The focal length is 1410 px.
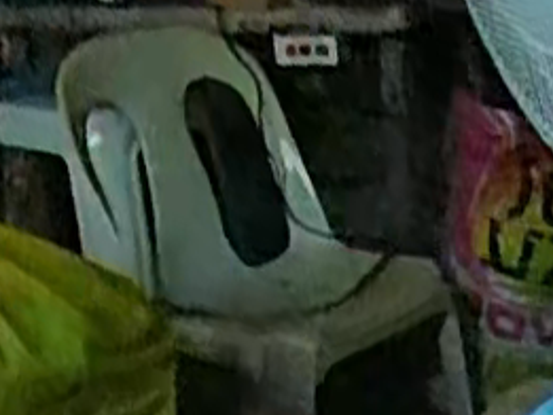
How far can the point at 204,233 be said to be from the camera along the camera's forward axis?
2384 millimetres

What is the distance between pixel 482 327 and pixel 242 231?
480mm

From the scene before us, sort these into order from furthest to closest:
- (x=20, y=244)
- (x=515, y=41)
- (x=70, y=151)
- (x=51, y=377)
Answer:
(x=70, y=151), (x=20, y=244), (x=51, y=377), (x=515, y=41)

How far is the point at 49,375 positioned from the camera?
1154mm

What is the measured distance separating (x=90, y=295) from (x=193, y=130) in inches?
45.71

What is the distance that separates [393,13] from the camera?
7.069ft

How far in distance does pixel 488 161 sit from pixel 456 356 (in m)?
0.287

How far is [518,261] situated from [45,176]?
97.8 cm

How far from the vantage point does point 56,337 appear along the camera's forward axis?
1.188 m

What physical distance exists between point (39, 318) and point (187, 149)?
117.9 centimetres

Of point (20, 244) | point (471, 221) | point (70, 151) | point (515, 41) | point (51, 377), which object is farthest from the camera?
point (70, 151)

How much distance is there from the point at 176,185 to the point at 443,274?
459 mm

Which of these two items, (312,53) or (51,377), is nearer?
(51,377)

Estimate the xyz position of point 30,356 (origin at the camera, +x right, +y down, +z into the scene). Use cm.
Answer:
(-19.7, 12.1, 116.2)

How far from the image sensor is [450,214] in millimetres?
2090

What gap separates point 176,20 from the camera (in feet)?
8.275

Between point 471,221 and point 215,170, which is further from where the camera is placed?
point 215,170

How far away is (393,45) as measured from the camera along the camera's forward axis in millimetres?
2214

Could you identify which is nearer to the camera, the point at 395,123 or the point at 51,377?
the point at 51,377

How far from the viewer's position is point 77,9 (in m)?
2.560

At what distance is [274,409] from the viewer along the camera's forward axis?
6.679 feet

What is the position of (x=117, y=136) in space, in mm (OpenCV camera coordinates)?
(-245, -110, 2237)

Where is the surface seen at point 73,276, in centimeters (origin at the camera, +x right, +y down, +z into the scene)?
(-17.8, 6.1, 126.8)
